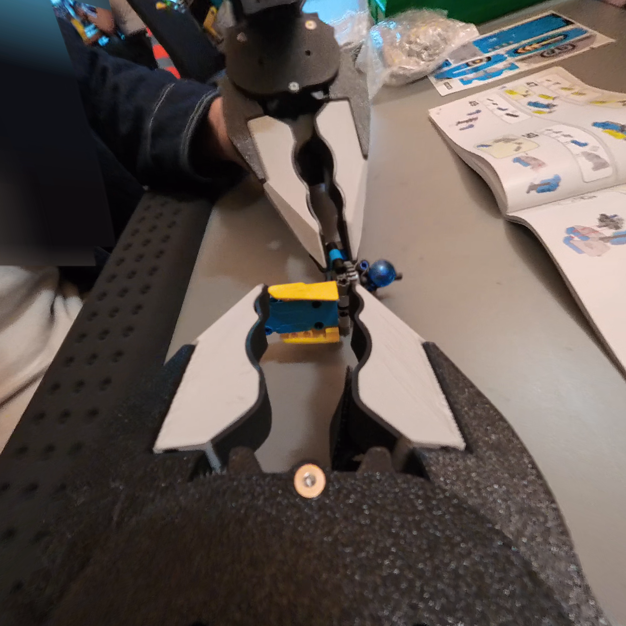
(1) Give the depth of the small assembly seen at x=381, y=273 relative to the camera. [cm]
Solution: 15.5cm
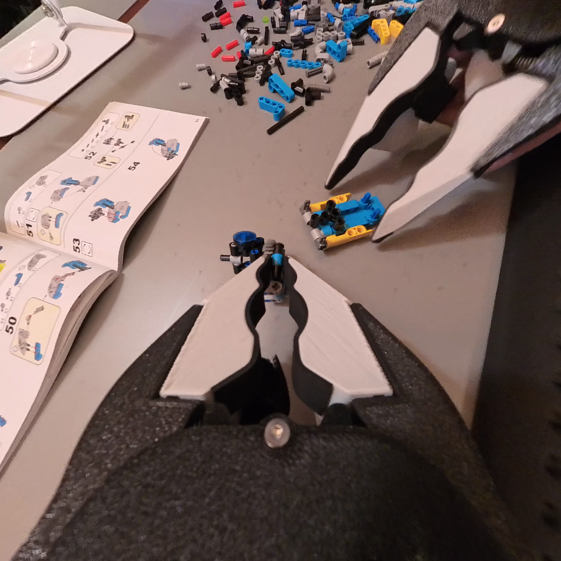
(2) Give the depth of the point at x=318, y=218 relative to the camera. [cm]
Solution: 17.4cm
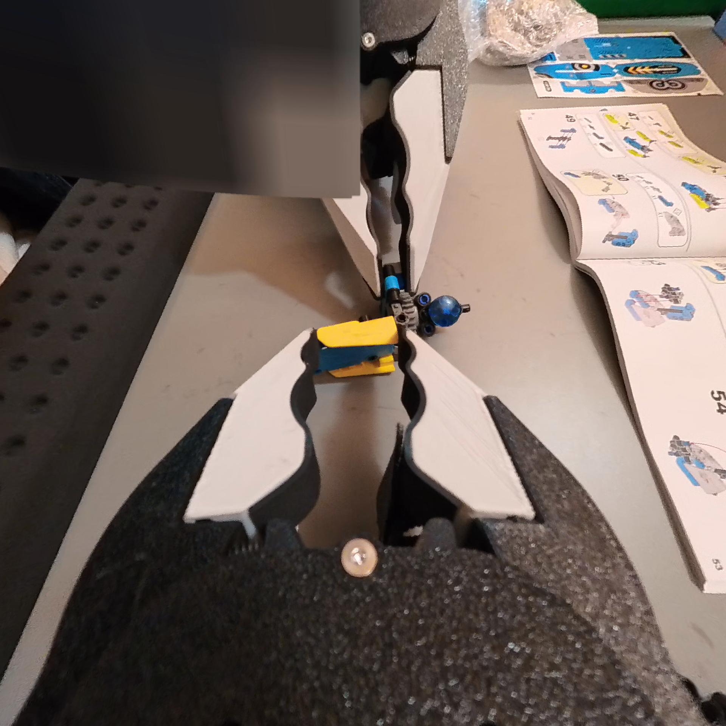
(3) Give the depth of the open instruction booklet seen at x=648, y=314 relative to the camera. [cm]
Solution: 17.6cm
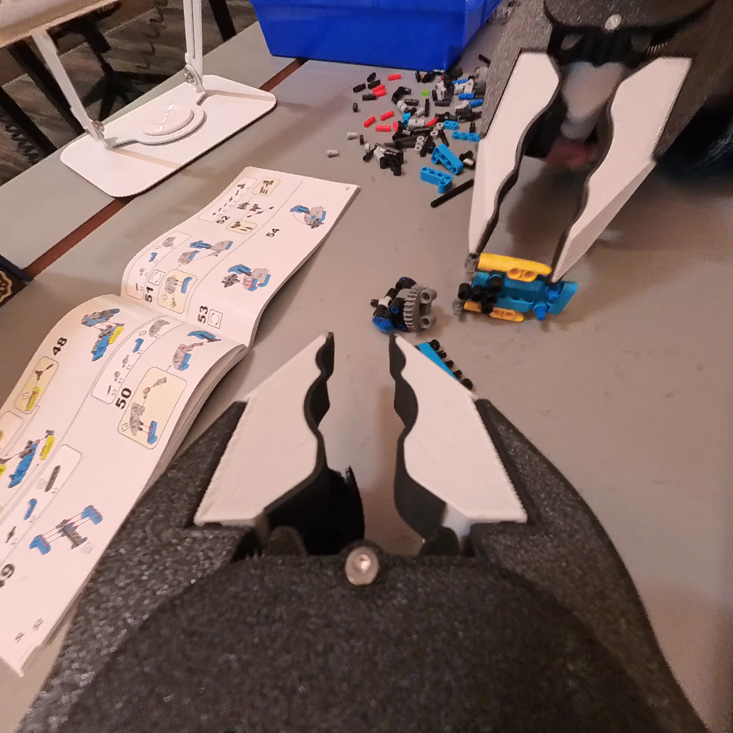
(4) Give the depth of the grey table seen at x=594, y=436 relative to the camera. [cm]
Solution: 16.4cm
